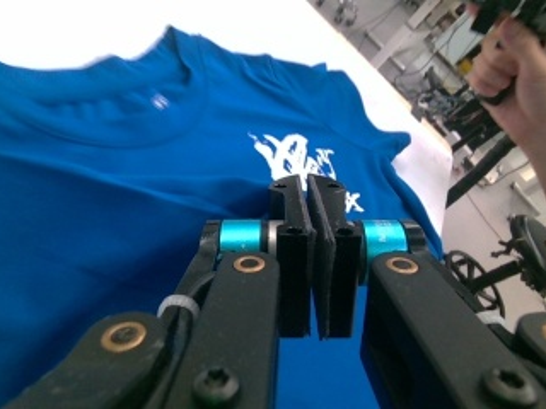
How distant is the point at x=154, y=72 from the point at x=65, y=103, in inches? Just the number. 2.6
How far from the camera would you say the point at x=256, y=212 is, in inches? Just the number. 8.2
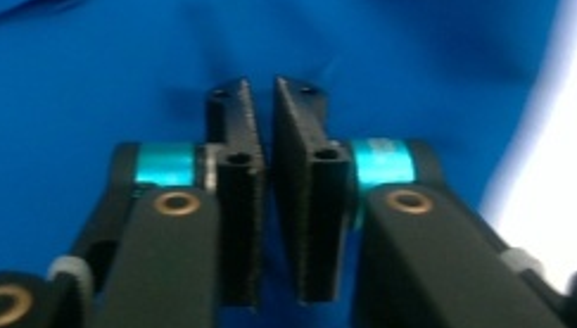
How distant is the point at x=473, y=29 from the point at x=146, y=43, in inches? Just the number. 4.0
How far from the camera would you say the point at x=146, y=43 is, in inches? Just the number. 6.7
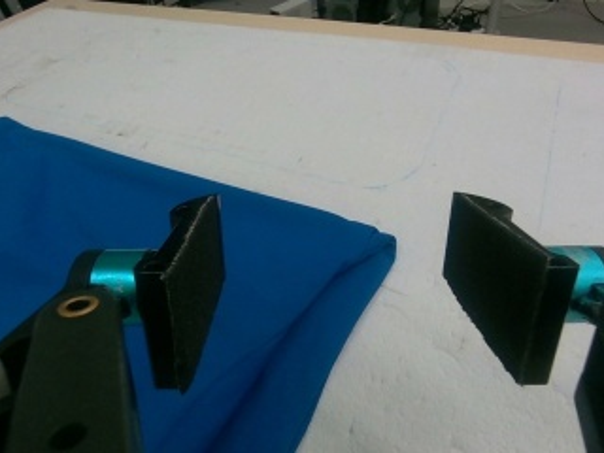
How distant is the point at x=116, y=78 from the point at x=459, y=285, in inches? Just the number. 15.9
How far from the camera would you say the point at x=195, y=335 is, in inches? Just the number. 3.3
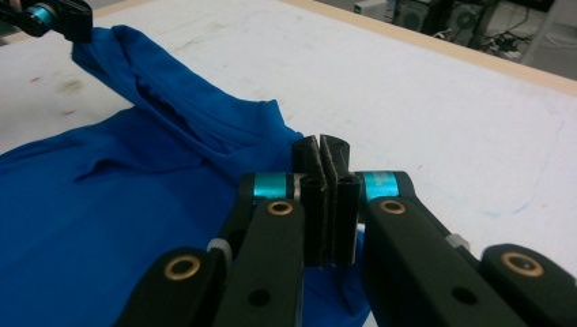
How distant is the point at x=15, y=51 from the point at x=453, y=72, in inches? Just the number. 22.2
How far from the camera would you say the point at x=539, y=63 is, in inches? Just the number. 63.1
